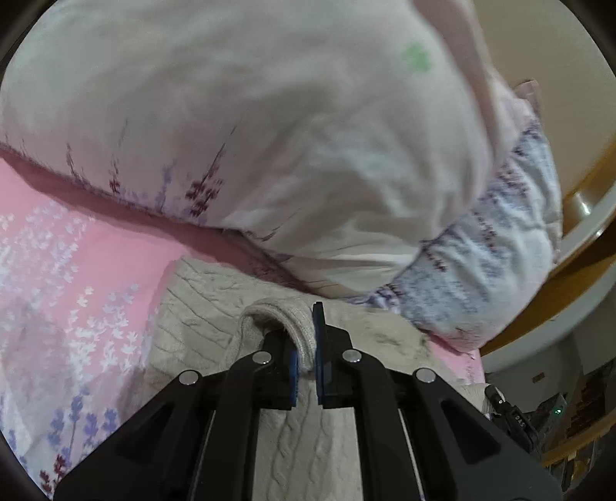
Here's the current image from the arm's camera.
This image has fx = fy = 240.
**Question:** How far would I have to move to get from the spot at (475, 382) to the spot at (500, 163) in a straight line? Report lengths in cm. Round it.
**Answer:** 54 cm

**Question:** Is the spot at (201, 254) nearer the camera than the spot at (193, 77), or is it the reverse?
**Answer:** the spot at (193, 77)

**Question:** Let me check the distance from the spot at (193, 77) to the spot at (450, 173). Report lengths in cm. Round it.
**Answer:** 17 cm

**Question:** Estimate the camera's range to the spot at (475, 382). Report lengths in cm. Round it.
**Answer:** 42 cm

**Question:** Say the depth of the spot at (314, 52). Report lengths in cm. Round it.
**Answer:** 8 cm

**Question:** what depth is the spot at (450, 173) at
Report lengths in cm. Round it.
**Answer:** 15 cm

